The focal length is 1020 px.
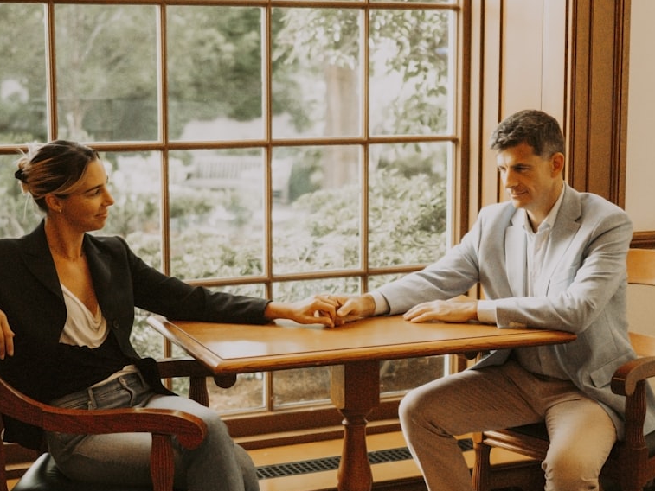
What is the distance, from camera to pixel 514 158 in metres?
2.85

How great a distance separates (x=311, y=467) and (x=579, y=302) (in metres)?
1.14

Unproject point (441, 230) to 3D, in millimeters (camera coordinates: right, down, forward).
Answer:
(414, -55, 3714)

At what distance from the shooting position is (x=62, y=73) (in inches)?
122

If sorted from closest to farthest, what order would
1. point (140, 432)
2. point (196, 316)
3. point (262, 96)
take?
point (140, 432), point (196, 316), point (262, 96)

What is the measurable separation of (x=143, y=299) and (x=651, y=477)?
1.46m

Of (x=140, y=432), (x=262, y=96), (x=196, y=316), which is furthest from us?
(x=262, y=96)

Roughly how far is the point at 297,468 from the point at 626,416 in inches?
44.7

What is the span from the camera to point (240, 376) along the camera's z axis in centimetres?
340

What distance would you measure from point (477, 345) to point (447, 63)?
4.71 feet

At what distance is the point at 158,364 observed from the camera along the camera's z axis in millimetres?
2761

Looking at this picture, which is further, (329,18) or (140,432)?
(329,18)

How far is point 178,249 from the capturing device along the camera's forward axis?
331 centimetres

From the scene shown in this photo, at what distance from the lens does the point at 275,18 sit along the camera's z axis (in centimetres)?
336

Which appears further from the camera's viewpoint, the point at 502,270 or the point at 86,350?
the point at 502,270

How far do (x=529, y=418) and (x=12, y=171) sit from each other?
169cm

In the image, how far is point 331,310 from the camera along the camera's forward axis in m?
2.75

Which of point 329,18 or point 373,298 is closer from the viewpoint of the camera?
point 373,298

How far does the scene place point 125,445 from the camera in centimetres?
240

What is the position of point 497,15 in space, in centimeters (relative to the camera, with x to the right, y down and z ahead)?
(58, -79, 354)

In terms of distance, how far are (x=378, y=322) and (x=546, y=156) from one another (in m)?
0.66

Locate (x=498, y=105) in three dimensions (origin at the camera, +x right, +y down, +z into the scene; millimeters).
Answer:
(594, -485, 3566)

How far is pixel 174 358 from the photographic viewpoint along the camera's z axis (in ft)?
10.7
